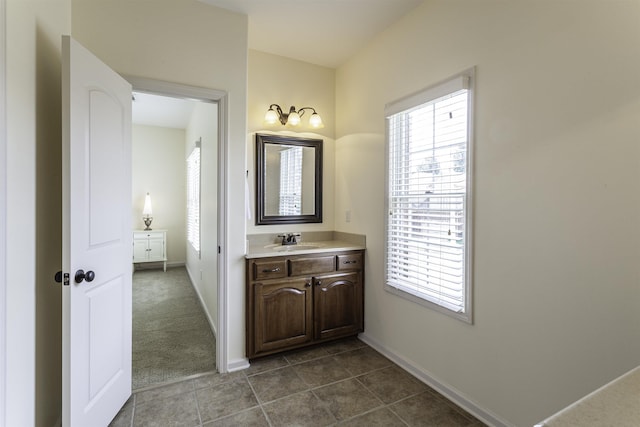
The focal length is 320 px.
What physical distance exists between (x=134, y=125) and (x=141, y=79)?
14.8 ft

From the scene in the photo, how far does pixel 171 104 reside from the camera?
4.65m

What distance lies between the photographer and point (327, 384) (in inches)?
90.4

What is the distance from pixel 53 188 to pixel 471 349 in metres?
2.66

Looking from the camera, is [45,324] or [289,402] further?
[289,402]

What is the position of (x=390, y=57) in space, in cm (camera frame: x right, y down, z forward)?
(60, -132, 268)

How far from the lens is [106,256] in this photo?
6.00 feet

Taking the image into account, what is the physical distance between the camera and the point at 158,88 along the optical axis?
7.35ft

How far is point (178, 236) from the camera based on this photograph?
20.8ft

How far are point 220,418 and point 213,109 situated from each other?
2.85 m

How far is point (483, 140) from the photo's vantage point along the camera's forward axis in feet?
6.33

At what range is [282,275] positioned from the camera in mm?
2668

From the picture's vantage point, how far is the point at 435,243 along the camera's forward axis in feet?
7.37

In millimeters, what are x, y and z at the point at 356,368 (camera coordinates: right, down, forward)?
(292, 1240, 2523)

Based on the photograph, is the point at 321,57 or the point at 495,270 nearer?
the point at 495,270

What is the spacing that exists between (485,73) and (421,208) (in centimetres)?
96

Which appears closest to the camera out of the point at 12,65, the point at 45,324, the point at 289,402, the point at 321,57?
the point at 12,65

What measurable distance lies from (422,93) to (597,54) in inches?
41.0

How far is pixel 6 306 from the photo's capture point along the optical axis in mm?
1279

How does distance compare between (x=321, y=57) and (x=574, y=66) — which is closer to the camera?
(x=574, y=66)

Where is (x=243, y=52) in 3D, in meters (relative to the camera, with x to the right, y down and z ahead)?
(-0.61, -1.29, 2.52)

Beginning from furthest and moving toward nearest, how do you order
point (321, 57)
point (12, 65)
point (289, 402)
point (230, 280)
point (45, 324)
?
point (321, 57)
point (230, 280)
point (289, 402)
point (45, 324)
point (12, 65)

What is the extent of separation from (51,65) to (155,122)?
4497mm
